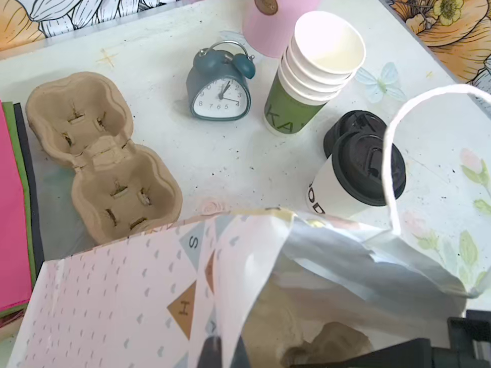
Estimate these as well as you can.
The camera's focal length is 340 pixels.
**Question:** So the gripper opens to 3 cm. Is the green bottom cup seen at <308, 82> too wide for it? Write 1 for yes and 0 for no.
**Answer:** 1

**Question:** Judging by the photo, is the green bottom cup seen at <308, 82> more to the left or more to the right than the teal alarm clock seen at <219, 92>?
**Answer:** right

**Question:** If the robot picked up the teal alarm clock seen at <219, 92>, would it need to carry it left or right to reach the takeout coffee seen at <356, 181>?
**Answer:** right

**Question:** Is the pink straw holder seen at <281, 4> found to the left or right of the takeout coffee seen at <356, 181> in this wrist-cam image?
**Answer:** left

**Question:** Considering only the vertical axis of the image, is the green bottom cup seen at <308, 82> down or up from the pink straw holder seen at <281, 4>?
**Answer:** down

